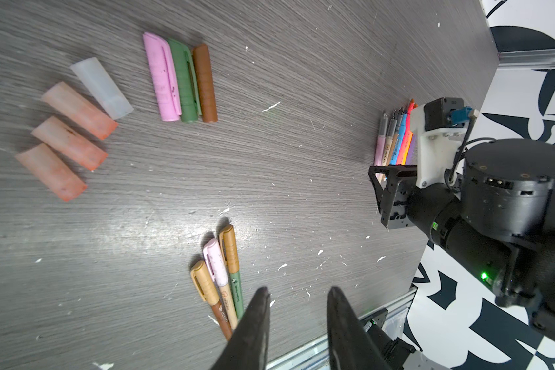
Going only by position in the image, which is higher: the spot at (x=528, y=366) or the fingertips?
In the image, the fingertips appear higher than the spot at (x=528, y=366).
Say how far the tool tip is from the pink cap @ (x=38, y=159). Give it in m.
I'd put it at 0.180 metres.
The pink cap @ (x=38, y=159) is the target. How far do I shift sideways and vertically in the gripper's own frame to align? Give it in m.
Move the gripper 0.164 metres left and 0.034 metres up.
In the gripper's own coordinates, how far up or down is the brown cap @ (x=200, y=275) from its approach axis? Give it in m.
It's 0.106 metres down in the gripper's frame.
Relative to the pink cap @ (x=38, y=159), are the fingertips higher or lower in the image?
The fingertips are lower in the image.
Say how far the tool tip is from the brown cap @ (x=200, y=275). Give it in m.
I'd put it at 0.179 metres.
